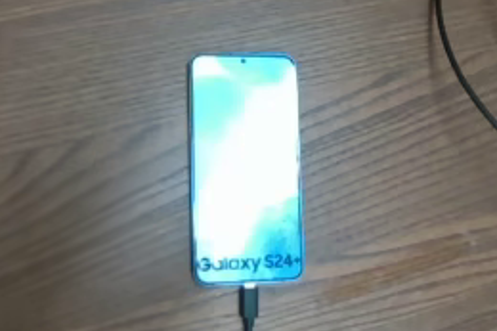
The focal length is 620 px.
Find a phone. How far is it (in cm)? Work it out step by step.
Position in the image: (247, 230)
Endpoints: (242, 53), (248, 283)
Span in the image = √((248 - 242)² + (283 - 53)²) = 230 px
Actual span ≈ 15.8 cm
Distance from the camera = focal length × actual span / span in the image = 620 × 15.8 / 230 = 42.6 cm
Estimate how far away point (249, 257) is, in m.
0.423
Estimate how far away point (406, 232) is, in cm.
45.7
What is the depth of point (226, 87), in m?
0.433
